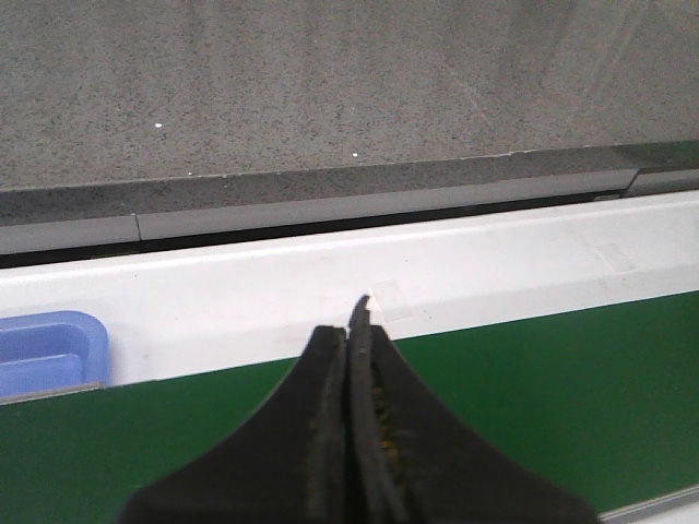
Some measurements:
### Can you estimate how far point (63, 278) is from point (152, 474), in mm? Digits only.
244

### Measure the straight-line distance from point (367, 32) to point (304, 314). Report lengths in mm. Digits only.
418

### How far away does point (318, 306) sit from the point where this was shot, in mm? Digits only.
512

